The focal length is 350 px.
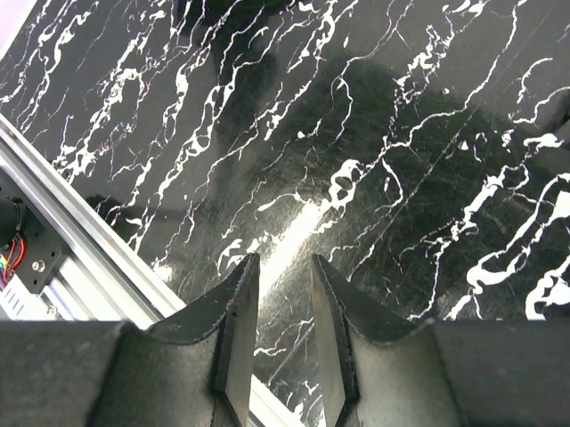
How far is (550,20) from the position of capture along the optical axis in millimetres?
263

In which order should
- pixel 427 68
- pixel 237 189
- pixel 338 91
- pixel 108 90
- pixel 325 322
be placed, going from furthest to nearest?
pixel 108 90, pixel 237 189, pixel 338 91, pixel 427 68, pixel 325 322

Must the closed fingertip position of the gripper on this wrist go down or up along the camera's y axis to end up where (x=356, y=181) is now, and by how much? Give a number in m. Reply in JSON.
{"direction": "up", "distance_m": 0.050}

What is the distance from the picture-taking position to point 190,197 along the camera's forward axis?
353 mm

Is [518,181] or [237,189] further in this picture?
[237,189]

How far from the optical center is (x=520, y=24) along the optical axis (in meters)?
0.270

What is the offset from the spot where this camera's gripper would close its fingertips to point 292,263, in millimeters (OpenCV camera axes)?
(5, 21, 156)

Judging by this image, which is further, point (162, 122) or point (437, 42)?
point (162, 122)

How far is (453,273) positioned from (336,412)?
8.44 inches

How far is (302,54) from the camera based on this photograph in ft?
1.092

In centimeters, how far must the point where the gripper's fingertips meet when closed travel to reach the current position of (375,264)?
15.1

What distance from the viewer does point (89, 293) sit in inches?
14.97

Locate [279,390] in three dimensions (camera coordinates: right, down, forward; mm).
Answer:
(-8, 146, 292)

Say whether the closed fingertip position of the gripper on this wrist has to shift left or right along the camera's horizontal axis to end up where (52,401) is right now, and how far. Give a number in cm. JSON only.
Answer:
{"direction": "left", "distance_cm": 1.8}

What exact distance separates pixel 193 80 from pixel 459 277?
0.321m

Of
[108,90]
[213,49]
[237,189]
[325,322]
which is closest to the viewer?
[325,322]

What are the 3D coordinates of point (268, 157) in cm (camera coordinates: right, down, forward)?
(-1.9, -5.7, 32.9)

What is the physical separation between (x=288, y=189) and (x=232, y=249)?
0.076 m

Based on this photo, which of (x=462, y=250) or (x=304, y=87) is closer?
(x=462, y=250)

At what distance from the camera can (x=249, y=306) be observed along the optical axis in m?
0.109

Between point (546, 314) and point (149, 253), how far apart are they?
34.5 cm

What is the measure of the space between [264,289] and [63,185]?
0.963 ft

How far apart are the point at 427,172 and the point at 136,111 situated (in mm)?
319

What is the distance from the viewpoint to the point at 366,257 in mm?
284

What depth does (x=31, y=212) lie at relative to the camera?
41.9cm

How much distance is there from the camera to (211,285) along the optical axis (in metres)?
0.329

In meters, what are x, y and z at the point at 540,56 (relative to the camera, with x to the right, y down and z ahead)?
(0.191, -0.122, 0.261)
